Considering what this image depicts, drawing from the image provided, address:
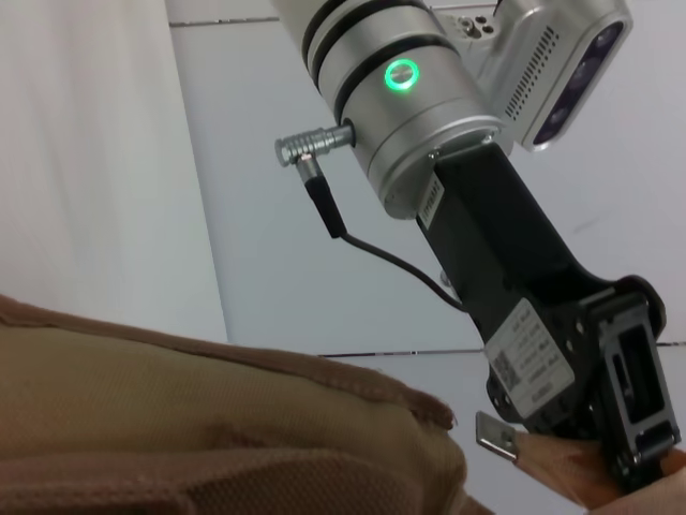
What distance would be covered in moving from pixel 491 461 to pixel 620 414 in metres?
0.56

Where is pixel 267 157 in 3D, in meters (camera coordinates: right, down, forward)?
(-0.091, -0.112, 0.716)

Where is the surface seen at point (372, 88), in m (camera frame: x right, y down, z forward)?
(0.008, -0.057, 0.219)

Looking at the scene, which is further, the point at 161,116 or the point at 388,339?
the point at 388,339

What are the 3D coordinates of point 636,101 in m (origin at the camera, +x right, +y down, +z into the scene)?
(0.293, -0.162, 0.671)

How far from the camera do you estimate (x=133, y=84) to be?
0.54 m

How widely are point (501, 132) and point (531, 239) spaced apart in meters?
0.04

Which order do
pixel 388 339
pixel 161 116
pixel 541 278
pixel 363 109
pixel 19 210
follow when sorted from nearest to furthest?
pixel 541 278 → pixel 363 109 → pixel 19 210 → pixel 161 116 → pixel 388 339

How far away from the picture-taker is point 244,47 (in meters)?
0.67

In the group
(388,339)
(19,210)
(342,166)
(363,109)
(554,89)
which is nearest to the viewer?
(363,109)

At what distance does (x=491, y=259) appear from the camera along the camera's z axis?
0.638ft

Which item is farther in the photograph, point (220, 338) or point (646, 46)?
point (220, 338)

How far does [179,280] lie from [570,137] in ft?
1.41

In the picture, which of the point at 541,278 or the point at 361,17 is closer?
the point at 541,278

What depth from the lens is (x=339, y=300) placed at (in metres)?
0.79

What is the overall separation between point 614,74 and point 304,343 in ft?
1.53

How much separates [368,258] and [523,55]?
1.671ft

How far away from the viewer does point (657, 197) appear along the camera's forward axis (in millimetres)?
716

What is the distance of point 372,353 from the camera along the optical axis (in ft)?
2.71

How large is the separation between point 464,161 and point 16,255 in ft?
0.89

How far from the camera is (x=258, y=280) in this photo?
2.578 feet

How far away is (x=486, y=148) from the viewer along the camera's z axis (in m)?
0.21

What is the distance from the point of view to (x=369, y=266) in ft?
2.53
